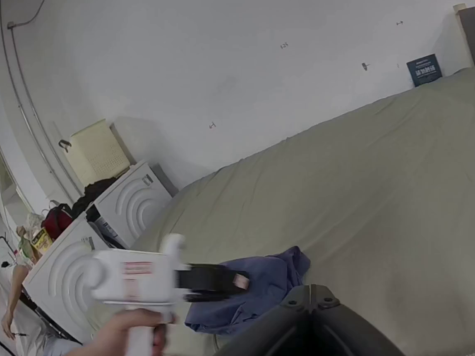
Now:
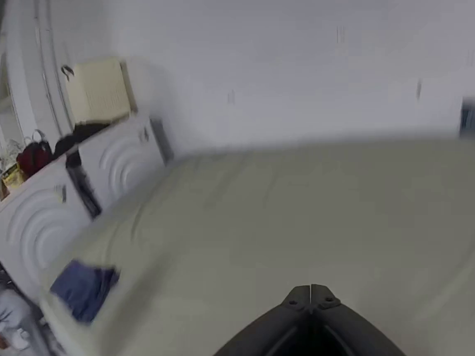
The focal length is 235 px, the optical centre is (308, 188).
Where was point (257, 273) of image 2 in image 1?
[254, 240]
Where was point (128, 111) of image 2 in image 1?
[127, 165]
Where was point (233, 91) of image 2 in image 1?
[211, 119]
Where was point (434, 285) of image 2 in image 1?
[388, 204]
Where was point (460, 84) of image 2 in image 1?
[399, 48]
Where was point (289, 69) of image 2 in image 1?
[251, 86]
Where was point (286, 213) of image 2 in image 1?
[272, 195]
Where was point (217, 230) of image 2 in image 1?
[221, 225]
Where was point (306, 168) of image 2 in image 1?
[285, 161]
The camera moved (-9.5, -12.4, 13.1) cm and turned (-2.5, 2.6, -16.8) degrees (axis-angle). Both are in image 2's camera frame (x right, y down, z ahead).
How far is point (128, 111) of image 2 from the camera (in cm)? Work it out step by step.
In image 1: (127, 165)
Lens distortion: too large to triangulate
Depth ≈ 129.2 cm
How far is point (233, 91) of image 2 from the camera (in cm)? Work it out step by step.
In image 1: (211, 119)
Lens distortion: too large to triangulate
Depth ≈ 118.7 cm
